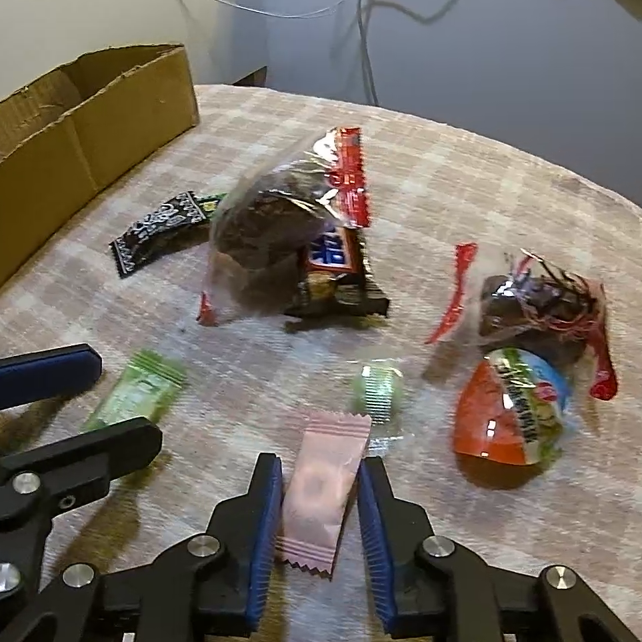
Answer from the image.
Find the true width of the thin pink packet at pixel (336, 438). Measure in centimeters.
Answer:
1.8 centimeters.
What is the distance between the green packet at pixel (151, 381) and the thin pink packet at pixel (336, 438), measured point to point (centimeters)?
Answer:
7.0 centimeters.
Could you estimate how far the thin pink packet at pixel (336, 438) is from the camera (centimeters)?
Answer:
12.6 centimeters.
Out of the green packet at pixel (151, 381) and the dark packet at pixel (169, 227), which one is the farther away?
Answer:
The dark packet.
